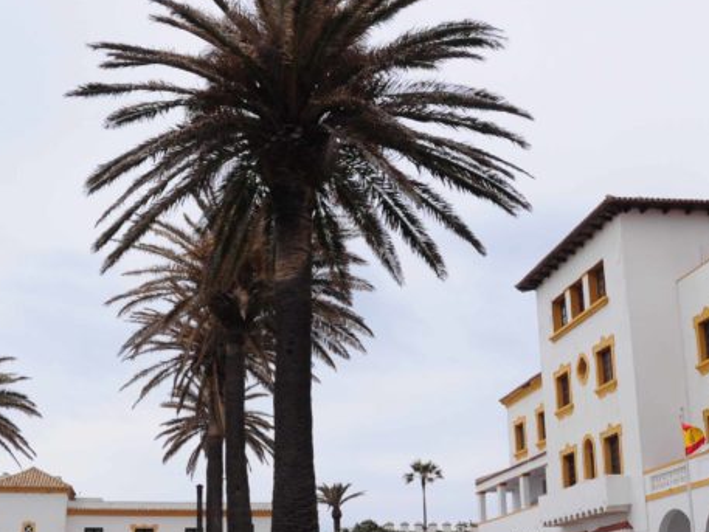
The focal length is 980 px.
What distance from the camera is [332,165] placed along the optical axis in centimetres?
1654

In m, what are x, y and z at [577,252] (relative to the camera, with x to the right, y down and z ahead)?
(7.65, -0.42, 35.31)

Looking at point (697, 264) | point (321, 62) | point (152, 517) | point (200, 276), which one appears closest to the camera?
point (321, 62)

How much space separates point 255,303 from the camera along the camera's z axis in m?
23.5

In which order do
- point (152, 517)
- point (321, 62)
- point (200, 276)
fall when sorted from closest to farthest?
point (321, 62) < point (200, 276) < point (152, 517)

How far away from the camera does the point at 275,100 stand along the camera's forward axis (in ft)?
53.0

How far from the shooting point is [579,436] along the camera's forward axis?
3432 centimetres

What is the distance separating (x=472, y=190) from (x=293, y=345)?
416cm

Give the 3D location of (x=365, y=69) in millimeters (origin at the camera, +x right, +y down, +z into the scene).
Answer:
(131, -3180, 16444)

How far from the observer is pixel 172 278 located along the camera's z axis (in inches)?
1025

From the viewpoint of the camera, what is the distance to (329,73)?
1630 cm

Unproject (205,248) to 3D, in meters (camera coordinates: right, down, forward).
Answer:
(-3.83, -0.44, 24.97)

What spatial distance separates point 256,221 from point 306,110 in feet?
10.3

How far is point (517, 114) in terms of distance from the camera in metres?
17.0

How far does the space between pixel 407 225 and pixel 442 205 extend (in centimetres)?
97

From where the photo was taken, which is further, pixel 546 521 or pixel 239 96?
pixel 546 521

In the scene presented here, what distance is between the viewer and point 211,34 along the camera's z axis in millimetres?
16074

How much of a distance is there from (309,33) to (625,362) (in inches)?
745

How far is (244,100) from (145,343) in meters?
12.6

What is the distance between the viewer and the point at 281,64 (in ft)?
52.0

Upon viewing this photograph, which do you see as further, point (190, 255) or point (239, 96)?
point (190, 255)

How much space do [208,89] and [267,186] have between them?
1879 millimetres

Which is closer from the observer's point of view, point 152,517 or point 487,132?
point 487,132
